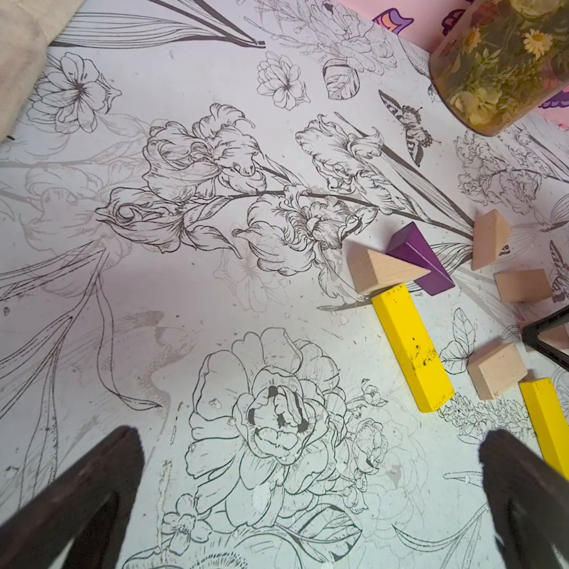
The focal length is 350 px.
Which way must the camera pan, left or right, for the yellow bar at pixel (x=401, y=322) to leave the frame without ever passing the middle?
Left.
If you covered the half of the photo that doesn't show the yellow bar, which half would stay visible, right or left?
Right.
